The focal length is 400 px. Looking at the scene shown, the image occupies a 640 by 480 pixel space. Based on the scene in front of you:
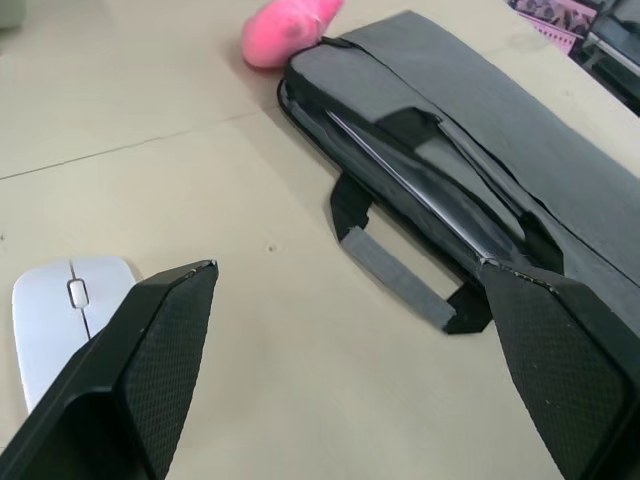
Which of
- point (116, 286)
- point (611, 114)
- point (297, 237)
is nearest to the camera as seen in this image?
point (116, 286)

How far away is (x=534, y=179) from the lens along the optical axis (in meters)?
0.352

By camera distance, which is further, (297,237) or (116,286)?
(297,237)

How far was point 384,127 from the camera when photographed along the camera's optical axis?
1.021 feet

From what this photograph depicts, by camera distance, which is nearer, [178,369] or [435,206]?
[178,369]

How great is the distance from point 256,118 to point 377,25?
0.194 meters

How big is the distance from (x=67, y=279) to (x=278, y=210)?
0.144 m

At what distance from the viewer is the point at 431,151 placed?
0.313 metres

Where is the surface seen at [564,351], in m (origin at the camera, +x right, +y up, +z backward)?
(0.044, -0.020, -0.069)

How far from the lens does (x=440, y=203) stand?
0.970 ft

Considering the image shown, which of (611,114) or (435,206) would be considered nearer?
(435,206)

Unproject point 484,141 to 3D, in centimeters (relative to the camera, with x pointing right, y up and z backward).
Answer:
(15.2, 8.9, -35.2)

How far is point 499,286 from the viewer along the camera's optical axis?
9.2cm

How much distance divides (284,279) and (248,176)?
90 mm

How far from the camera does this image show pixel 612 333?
63 millimetres

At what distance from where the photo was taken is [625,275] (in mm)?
328

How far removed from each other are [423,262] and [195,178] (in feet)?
0.616

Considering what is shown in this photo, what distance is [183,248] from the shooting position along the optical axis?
254 mm

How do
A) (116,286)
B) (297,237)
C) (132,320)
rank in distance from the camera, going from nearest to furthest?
(132,320), (116,286), (297,237)

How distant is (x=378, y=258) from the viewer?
0.980 ft

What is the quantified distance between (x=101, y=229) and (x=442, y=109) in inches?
11.71

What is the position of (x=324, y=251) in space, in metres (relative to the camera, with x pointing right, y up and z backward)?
(0.005, -0.009, -0.288)

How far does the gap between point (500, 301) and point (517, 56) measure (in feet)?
2.317
